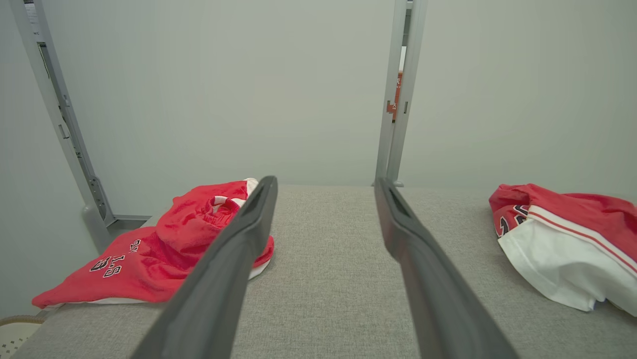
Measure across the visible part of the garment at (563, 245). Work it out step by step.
Physical size ≈ 12.5 cm
Edge pixels: (558, 302), (569, 193)
Size in the image = sqrt((569 - 558)^2 + (302 - 193)^2) = 110 px
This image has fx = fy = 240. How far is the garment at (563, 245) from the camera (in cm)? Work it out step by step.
Distance from the camera = focal length * physical size / size in the image = 240 * 12.5 / 110 = 27.3 cm
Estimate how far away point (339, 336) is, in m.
0.220
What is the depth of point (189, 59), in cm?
66.4
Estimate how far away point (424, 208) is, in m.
0.414
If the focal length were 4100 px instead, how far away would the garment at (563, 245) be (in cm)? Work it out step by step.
Distance from the camera = focal length * physical size / size in the image = 4100 * 12.5 / 110 = 465.9 cm
